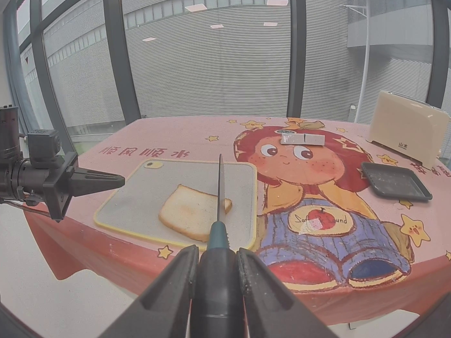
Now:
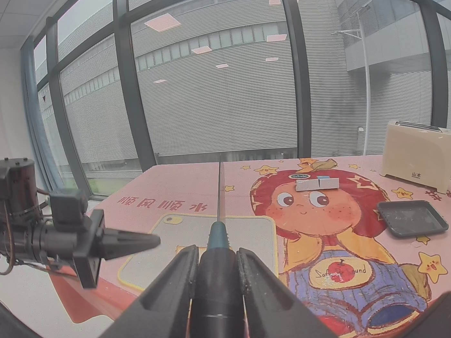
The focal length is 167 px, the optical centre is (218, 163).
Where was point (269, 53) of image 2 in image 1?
[268, 18]
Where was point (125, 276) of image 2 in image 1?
[101, 218]
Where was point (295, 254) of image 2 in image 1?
[275, 198]
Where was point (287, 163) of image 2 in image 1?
[274, 120]
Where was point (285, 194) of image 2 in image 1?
[269, 145]
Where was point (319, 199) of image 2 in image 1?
[303, 152]
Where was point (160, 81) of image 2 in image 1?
[150, 39]
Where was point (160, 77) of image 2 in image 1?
[149, 35]
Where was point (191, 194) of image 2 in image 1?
[174, 143]
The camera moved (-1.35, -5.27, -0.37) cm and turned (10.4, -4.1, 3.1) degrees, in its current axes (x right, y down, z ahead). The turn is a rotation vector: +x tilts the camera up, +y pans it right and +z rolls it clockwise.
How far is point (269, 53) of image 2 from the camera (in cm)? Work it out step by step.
Same point in image 1: (268, 18)
Lens distortion: too large to triangulate
Estimated depth: about 108.9 cm
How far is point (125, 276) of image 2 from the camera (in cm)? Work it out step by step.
Same point in image 1: (101, 218)
Lens distortion: too large to triangulate
Estimated depth: about 22.2 cm
